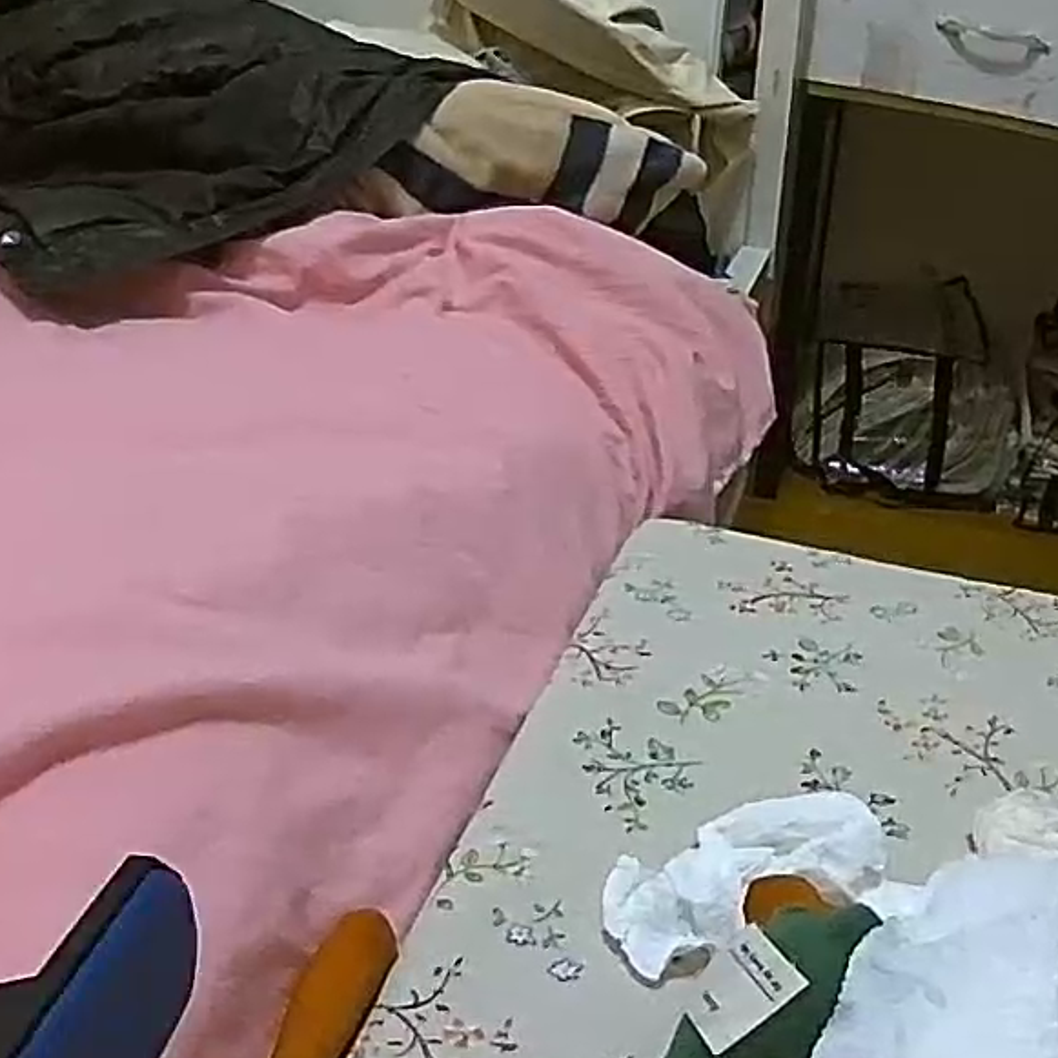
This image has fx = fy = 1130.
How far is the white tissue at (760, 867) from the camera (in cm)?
36.0
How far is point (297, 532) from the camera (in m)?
0.42
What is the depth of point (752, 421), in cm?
76.3
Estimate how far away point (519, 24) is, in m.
1.03
